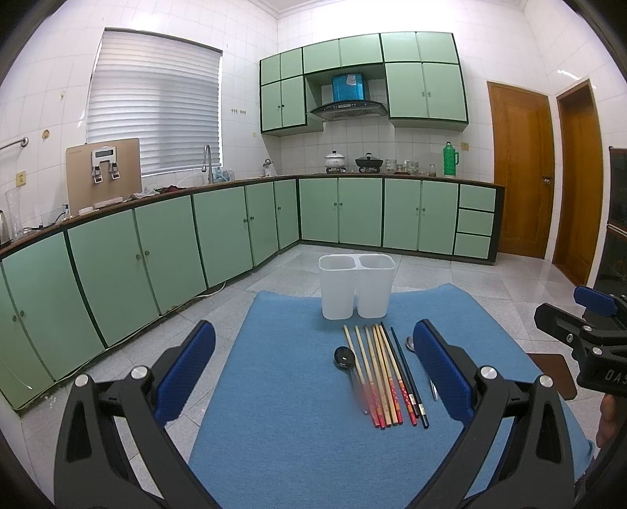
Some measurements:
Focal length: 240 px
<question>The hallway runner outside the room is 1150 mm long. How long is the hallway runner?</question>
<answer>The hallway runner is 1150 mm long.</answer>
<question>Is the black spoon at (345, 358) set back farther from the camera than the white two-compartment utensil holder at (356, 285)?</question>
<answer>no</answer>
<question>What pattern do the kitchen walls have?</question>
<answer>A grid of white tiles</answer>
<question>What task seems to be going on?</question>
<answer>Sorting utensils into a holder</answer>
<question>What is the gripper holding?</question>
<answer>The gripper isn't holding anything.</answer>
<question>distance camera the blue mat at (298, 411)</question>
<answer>Roughly 27.6 centimeters.</answer>
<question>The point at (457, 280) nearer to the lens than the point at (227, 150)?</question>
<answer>yes</answer>
